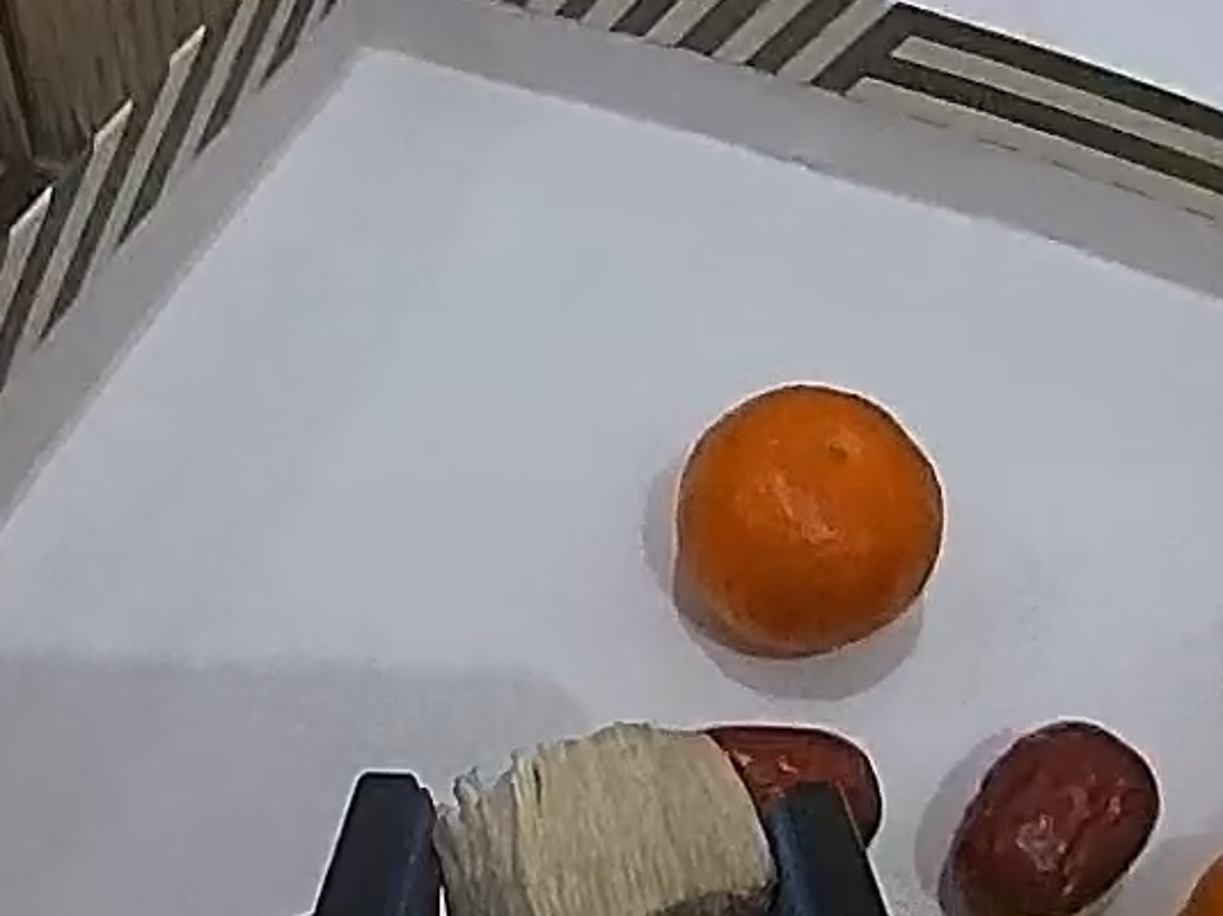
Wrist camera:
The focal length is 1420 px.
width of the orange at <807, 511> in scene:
3.3 centimeters.
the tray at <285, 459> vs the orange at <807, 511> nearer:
The orange.
